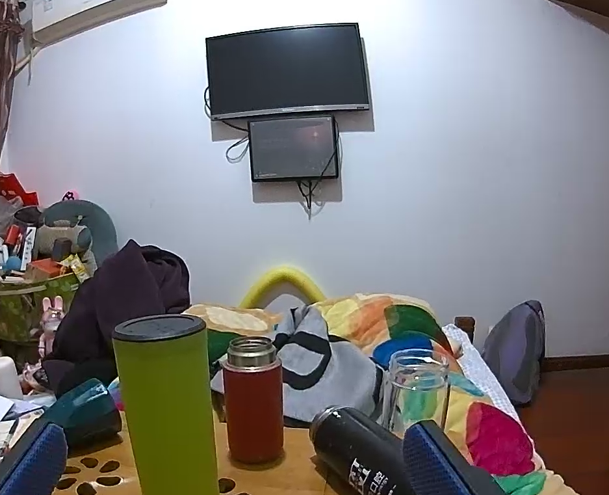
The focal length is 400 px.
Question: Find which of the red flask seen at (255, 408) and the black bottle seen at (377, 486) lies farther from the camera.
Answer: The red flask

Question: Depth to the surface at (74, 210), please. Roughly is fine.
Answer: 1.9 m

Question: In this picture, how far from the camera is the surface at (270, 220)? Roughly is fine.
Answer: 1.9 m

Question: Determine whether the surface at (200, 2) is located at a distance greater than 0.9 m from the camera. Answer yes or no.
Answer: Yes

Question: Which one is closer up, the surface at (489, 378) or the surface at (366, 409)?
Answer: The surface at (366, 409)

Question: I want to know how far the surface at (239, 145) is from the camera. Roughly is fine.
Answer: 1.9 m

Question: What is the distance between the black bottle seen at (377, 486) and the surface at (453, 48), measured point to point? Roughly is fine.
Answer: 2.0 m

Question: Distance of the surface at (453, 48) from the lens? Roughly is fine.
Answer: 1.7 m

